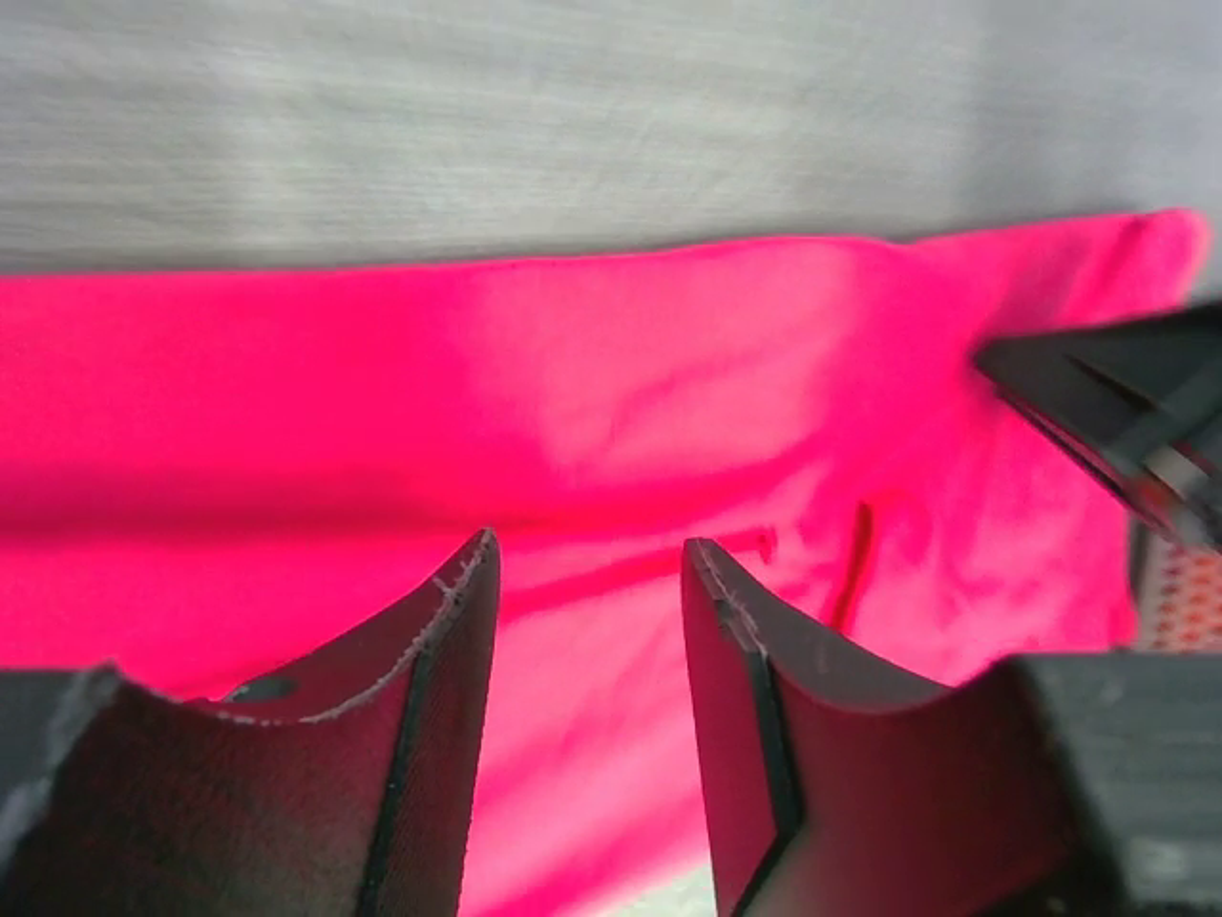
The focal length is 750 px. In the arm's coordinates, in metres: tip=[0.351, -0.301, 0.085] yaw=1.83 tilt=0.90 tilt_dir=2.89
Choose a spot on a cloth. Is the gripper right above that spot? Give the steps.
Cloth: pixel (243, 457)
Spot straight below the gripper: (474, 505)
Gap right in the picture: about -0.056 m
Gap up in the picture: about 0.017 m
Picture right, in the arm's axes = (cos(yaw), sin(yaw)) = (cos(1.83), sin(1.83)) = (-0.256, 0.967)
Picture up, in the arm's axes = (-sin(yaw), cos(yaw)) = (-0.967, -0.256)
Move = gap right * picture right + gap up * picture up = -0.056 * (-0.256, 0.967) + 0.017 * (-0.967, -0.256) = (-0.002, -0.059) m
New position = tip + move = (0.351, -0.301) + (-0.002, -0.059) = (0.349, -0.360) m
Distance to move = sqrt((-0.002)^2 + (-0.059)^2) = 0.059 m
Lined up (within 0.02 m)? 0.059 >= 0.02, so no
